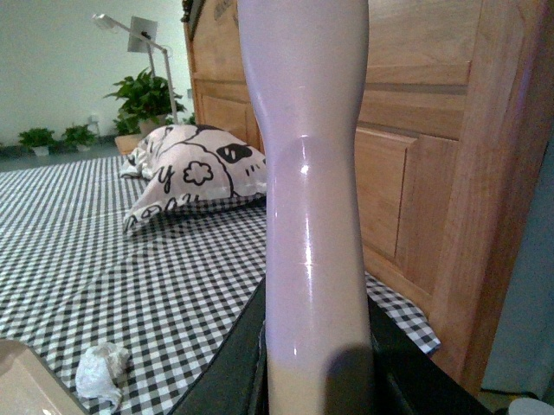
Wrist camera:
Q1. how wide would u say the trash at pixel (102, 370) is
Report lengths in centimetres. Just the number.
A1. 5.8

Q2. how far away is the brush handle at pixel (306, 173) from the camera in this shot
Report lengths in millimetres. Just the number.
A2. 84

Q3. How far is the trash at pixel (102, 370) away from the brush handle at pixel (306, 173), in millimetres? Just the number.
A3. 434

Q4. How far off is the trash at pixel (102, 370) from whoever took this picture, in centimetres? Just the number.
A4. 40.5

